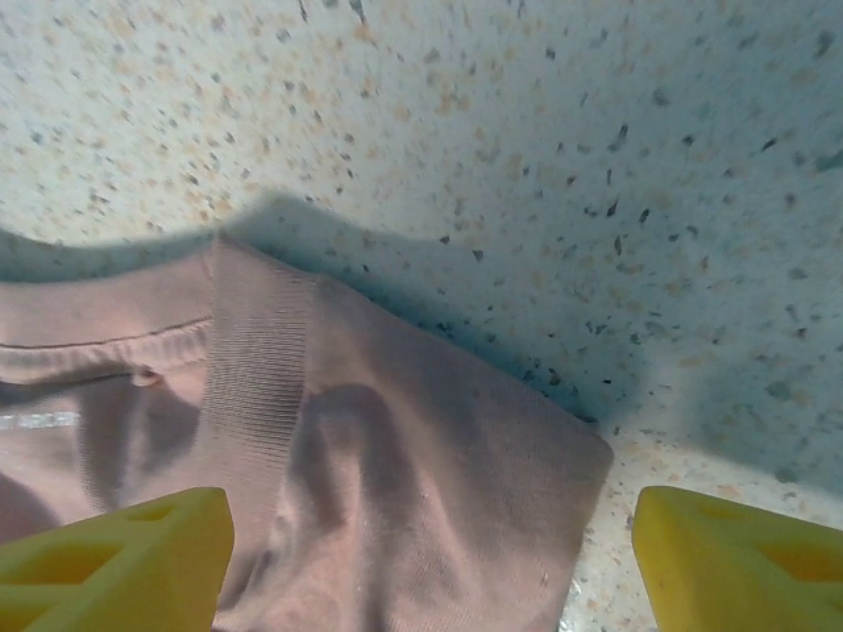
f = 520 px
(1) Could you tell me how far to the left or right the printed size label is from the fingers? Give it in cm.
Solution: left by 10.6 centimeters
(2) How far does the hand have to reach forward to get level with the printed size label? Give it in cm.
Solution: about 4.2 centimeters
